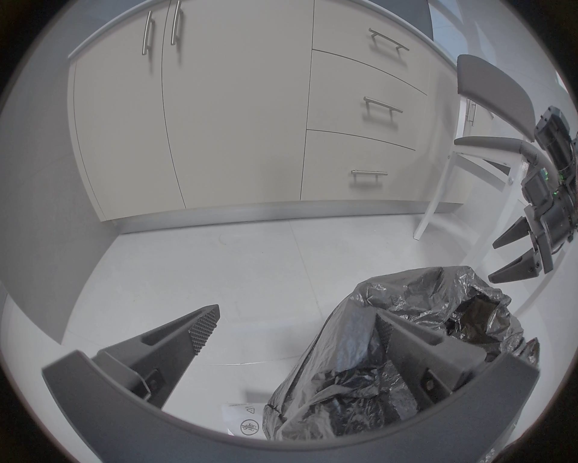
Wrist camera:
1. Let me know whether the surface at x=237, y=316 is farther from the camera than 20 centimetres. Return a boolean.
true
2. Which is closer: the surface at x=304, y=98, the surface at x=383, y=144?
The surface at x=304, y=98 is closer.
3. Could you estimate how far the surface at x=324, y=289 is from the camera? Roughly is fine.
Roughly 38 centimetres from the viewpoint.
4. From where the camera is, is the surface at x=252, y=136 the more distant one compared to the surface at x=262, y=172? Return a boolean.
false
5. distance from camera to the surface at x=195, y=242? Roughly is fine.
Its depth is about 49 centimetres.
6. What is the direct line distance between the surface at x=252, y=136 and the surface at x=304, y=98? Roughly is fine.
They're about 17 centimetres apart.
